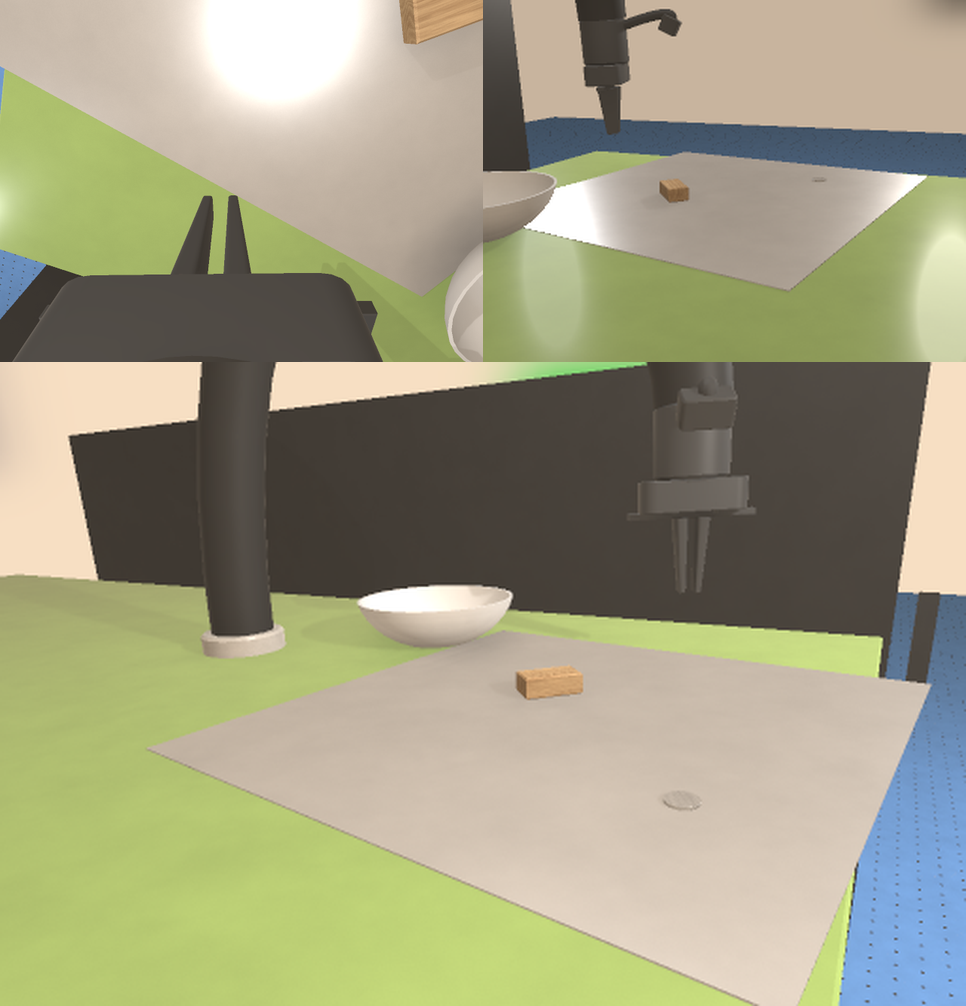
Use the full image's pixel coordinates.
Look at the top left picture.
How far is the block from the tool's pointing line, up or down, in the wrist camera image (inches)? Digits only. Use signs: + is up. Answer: +3.7
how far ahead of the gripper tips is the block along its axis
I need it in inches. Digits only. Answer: 1.8
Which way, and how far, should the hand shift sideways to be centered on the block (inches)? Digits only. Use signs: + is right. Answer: +4.7
